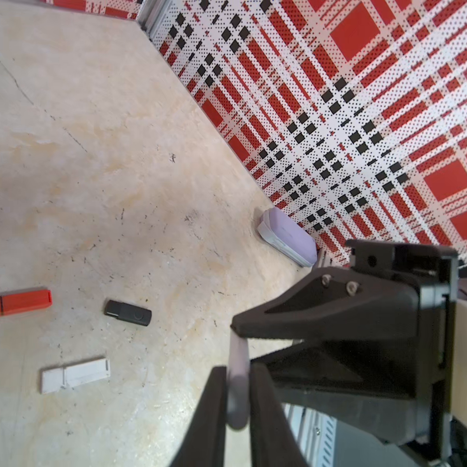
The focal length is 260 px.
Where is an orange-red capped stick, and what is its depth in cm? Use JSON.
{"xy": [13, 303], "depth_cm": 24.6}
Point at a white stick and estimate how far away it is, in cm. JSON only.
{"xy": [76, 374], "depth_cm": 25.8}
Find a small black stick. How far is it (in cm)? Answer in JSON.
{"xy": [128, 313], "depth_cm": 31.3}
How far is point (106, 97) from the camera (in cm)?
44.7
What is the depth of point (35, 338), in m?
0.252
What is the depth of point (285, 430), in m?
0.065
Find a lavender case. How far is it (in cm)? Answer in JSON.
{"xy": [288, 237], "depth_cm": 58.4}
